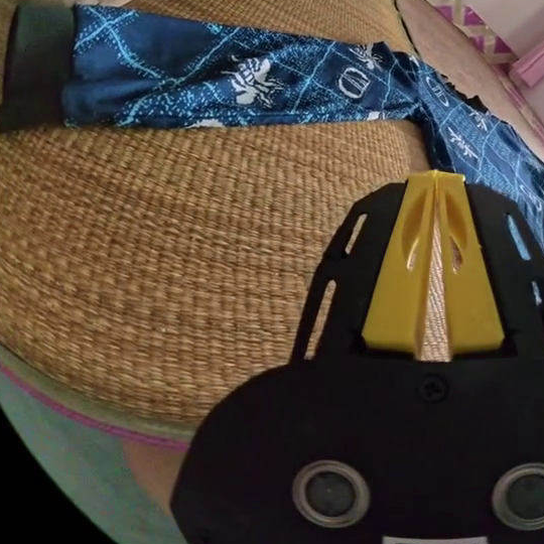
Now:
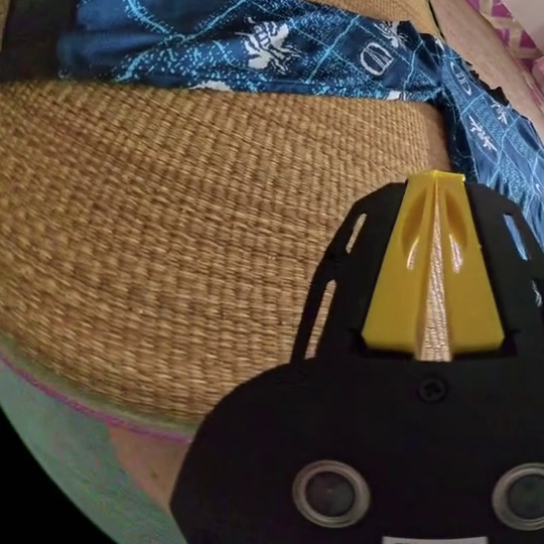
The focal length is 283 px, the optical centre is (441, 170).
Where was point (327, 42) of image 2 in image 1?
[307, 72]
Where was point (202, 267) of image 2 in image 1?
[215, 287]
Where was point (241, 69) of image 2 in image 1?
[231, 106]
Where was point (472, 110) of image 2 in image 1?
[451, 121]
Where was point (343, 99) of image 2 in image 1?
[326, 124]
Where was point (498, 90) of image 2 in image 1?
[475, 98]
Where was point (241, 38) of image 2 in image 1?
[227, 77]
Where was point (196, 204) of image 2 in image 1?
[204, 231]
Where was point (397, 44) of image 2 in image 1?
[373, 66]
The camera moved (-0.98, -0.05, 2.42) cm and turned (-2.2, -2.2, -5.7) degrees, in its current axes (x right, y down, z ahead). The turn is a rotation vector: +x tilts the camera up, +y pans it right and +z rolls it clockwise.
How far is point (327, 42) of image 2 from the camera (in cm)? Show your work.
Same point in image 1: (307, 72)
Lens distortion: too large to triangulate
Estimated depth ≈ 31.1 cm
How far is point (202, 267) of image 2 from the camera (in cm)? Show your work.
Same point in image 1: (215, 287)
Lens distortion: too large to triangulate
Estimated depth ≈ 12.0 cm
